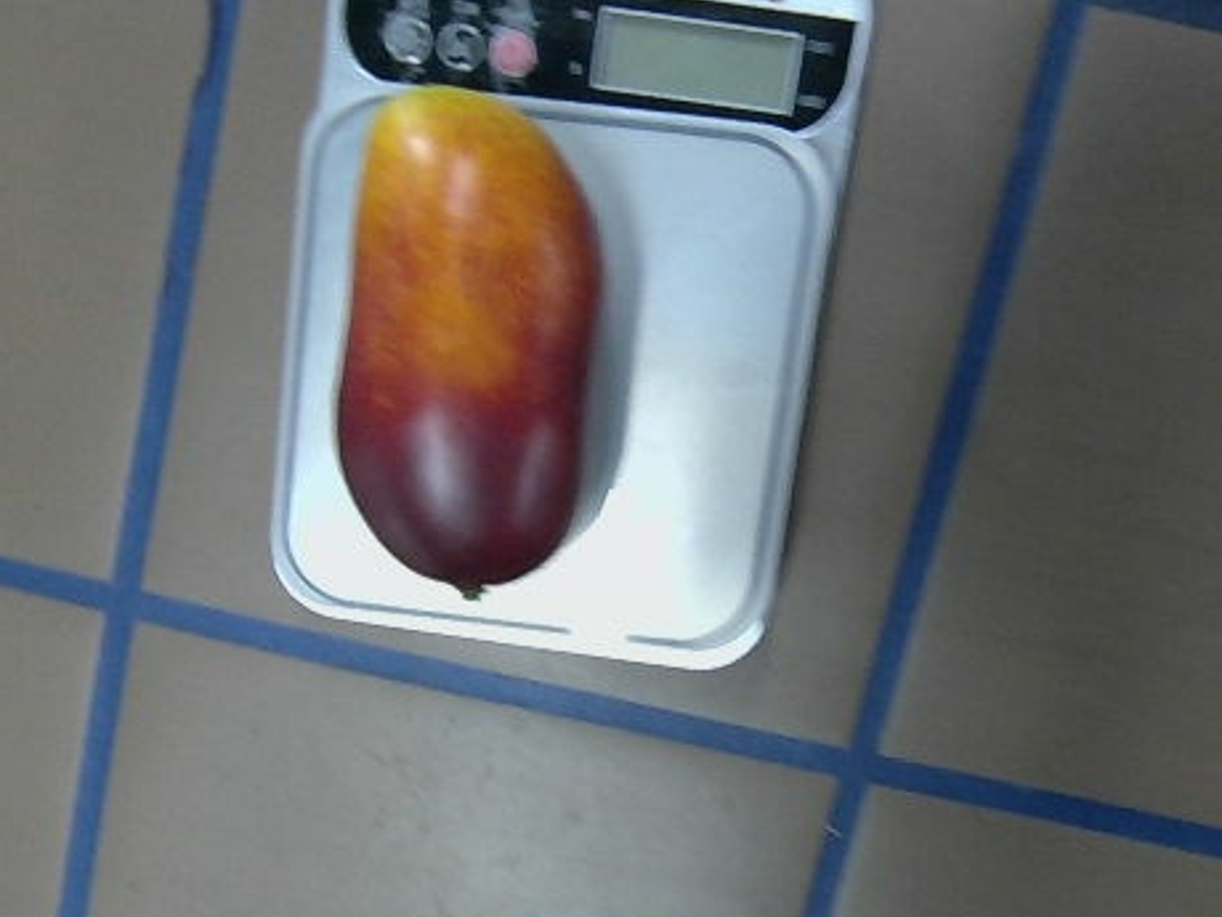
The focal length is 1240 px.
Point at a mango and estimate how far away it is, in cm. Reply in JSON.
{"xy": [476, 288], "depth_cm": 30.0}
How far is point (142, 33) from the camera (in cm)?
34.7
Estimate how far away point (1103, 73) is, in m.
0.350
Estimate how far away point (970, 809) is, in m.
0.396
